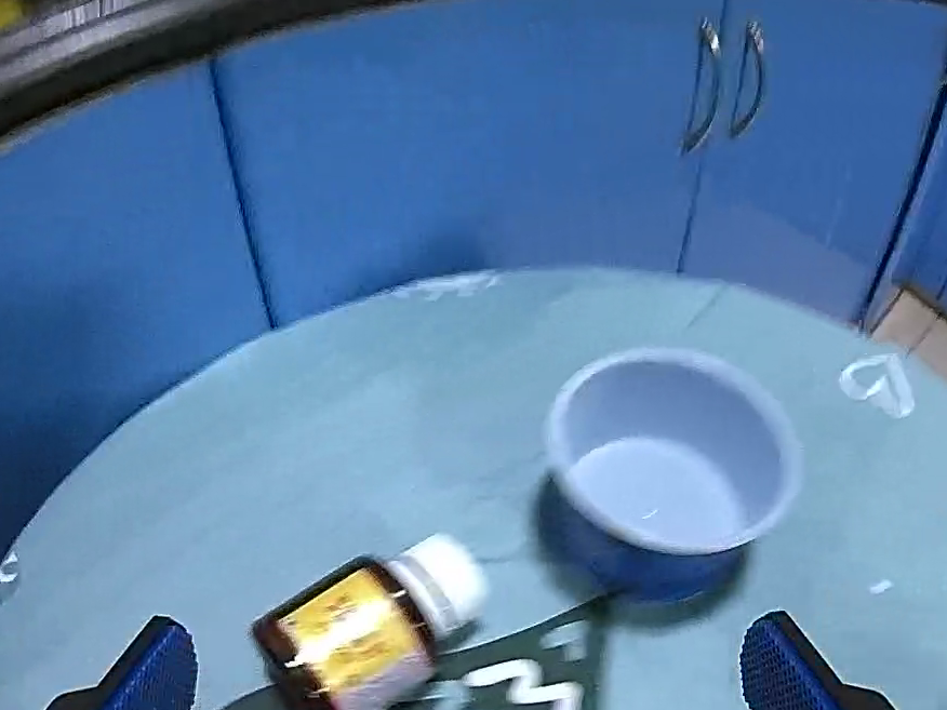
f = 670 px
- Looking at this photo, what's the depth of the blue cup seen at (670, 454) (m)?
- I'd estimate 0.257 metres.
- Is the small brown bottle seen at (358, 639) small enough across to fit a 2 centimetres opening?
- No.
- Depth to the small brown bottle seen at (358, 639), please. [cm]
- Roughly 17.8 centimetres.
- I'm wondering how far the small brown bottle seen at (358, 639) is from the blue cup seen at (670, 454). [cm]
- approx 14.5 centimetres
